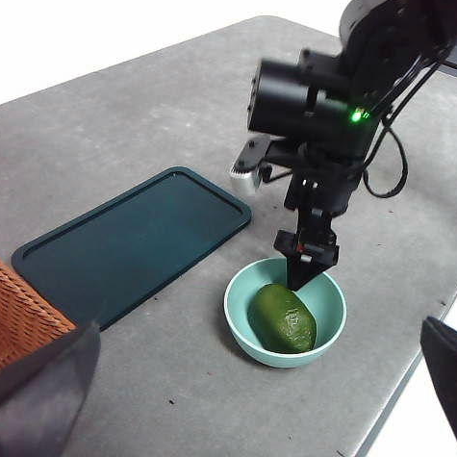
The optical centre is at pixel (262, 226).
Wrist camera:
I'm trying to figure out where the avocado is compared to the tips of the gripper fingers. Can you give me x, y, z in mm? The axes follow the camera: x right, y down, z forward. (21, 69, 317)
